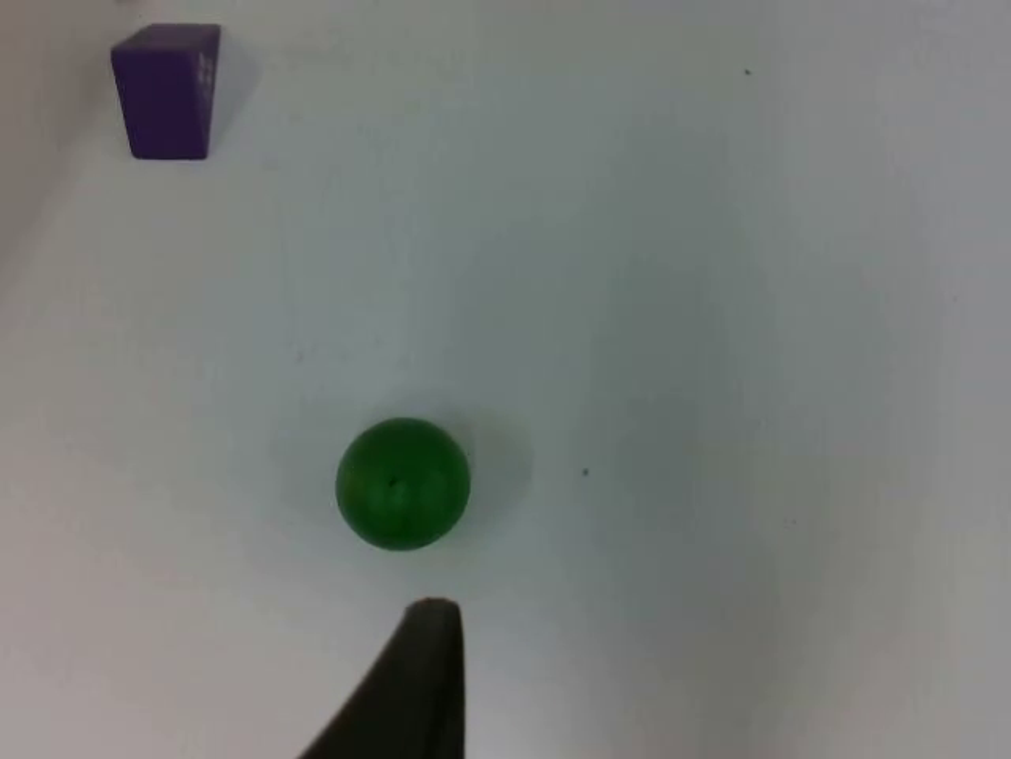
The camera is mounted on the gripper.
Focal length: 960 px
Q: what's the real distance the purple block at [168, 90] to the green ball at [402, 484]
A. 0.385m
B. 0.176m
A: B. 0.176m
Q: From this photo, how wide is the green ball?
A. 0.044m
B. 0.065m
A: A. 0.044m
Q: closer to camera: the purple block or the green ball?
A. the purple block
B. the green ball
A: B. the green ball
